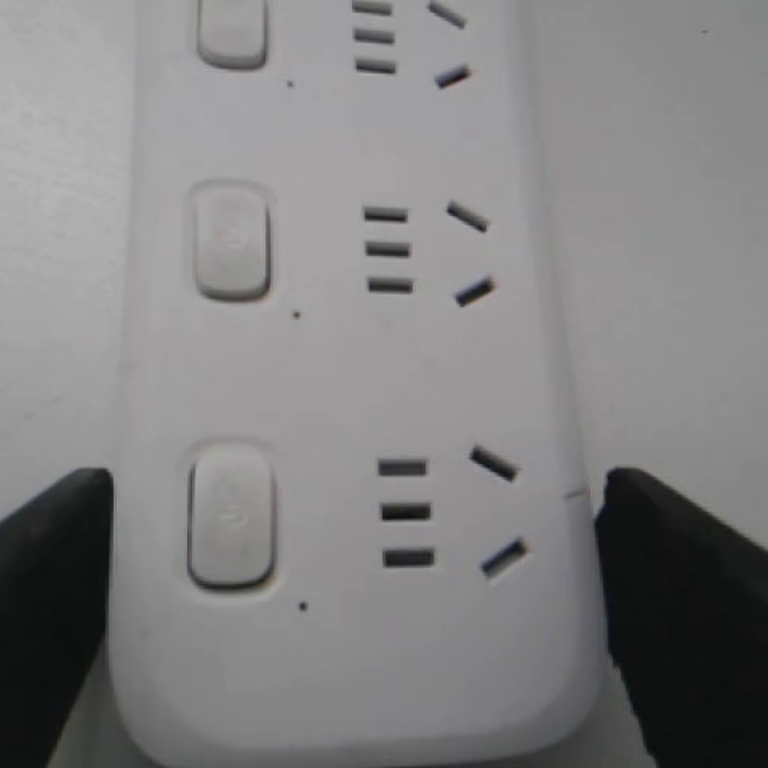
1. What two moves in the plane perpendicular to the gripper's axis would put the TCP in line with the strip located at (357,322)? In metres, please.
left 0.001 m; up 0.033 m
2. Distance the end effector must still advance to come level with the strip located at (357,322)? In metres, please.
about 0.013 m
